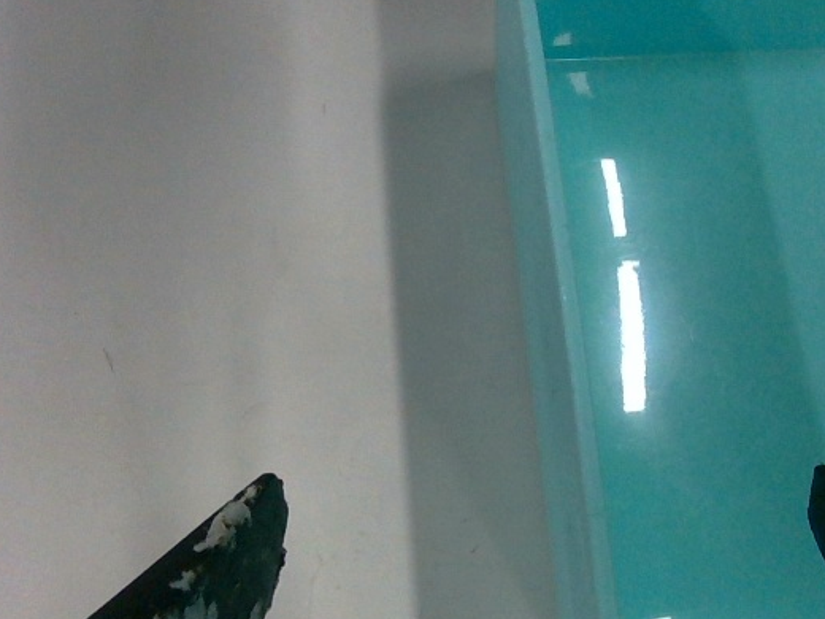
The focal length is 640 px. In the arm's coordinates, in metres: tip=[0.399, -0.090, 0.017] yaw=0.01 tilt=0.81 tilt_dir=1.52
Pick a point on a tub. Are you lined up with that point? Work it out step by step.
Tub: pixel (740, 272)
Spot straight below the gripper: (511, 511)
Offset right in the picture ≈ 0.085 m
Offset up in the picture ≈ 0.082 m
Picture right, in the arm's axes = (cos(yaw), sin(yaw)) = (cos(0.01), sin(0.01)) = (1.000, 0.010)
Picture up, in the arm's axes = (-sin(yaw), cos(yaw)) = (-0.010, 1.000)
Move = offset right * picture right + offset up * picture up = 0.085 * (1.000, 0.010) + 0.082 * (-0.010, 1.000) = (0.084, 0.083) m
Target = tip + move = (0.399, -0.090) + (0.084, 0.083) = (0.483, -0.007) m
Distance to move = sqrt(0.084^2 + 0.083^2) = 0.118 m
Lined up (within 0.02 m)? 0.118 >= 0.02, so no
